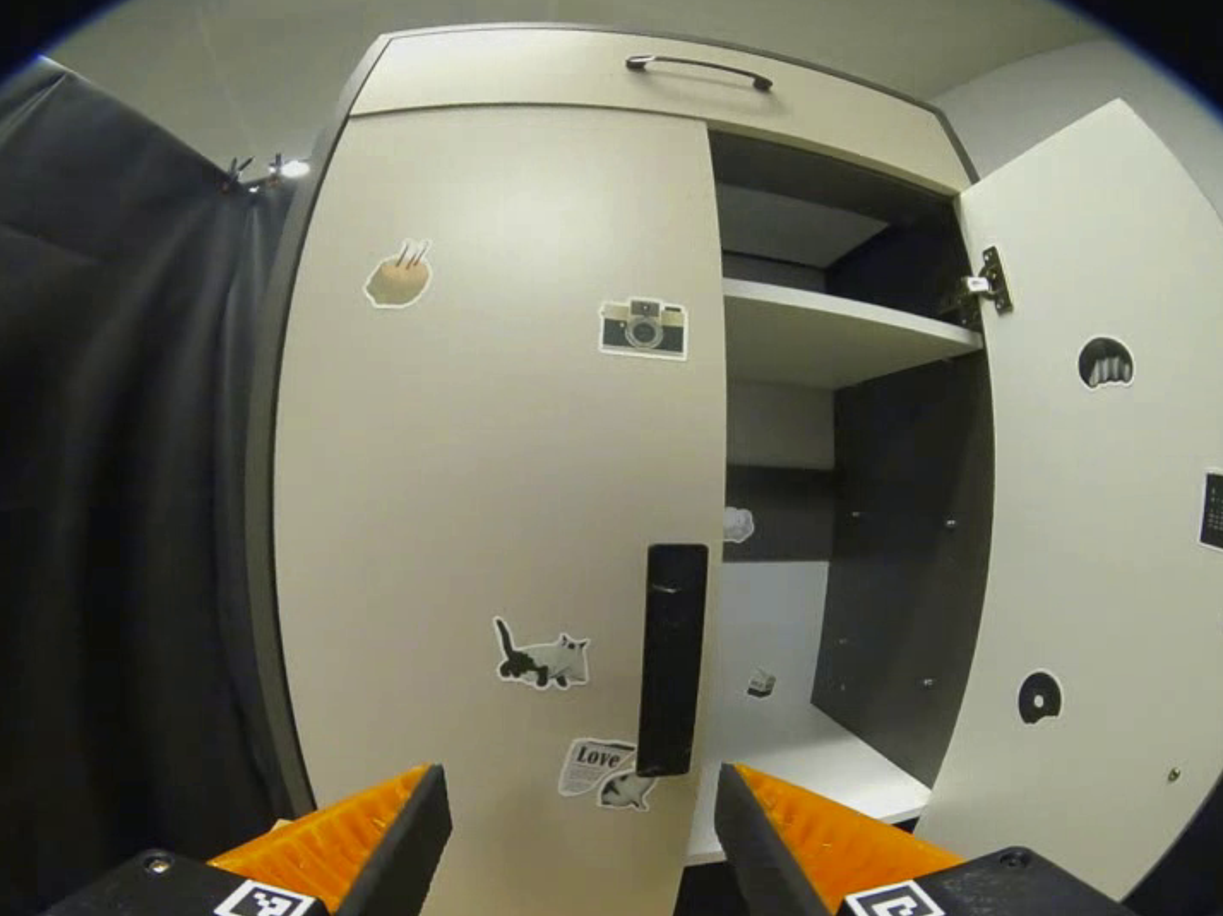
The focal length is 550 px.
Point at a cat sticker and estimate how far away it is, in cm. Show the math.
Position in the image: (543, 665)
Edge pixels: (500, 648), (587, 670)
Apparent size = √((587 − 500)² + (670 − 648)²) = 90 px
Real size ≈ 5.0 cm
Distance = focal length × real size / apparent size = 550 × 5.0 / 90 = 30.6 cm
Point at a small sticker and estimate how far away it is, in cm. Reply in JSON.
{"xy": [399, 279], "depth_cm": 26.1}
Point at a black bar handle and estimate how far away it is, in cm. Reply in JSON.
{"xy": [674, 557], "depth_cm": 25.8}
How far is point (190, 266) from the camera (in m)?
0.62
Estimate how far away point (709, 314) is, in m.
0.29
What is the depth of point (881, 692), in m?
0.49
